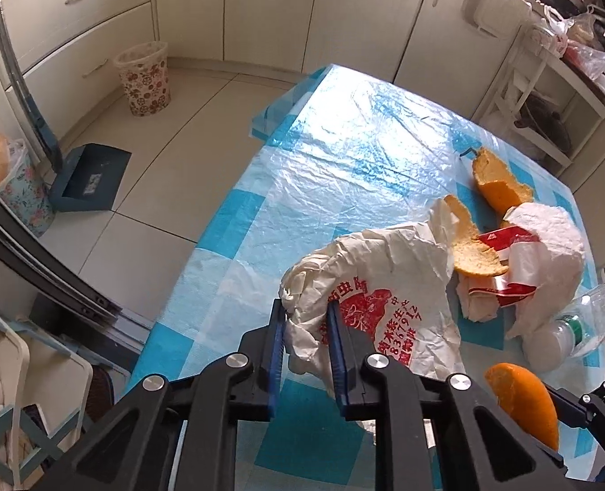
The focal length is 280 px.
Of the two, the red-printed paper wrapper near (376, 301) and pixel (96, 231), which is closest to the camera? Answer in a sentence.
It's the red-printed paper wrapper near (376, 301).
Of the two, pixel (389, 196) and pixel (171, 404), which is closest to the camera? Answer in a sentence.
It's pixel (171, 404).
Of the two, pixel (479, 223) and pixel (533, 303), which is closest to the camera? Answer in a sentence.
It's pixel (533, 303).
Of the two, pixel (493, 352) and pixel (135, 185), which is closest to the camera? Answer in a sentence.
It's pixel (493, 352).
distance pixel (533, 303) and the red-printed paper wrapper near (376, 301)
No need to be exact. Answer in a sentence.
I get 127 mm.
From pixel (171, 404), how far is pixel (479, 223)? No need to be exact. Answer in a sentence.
I get 277 mm.
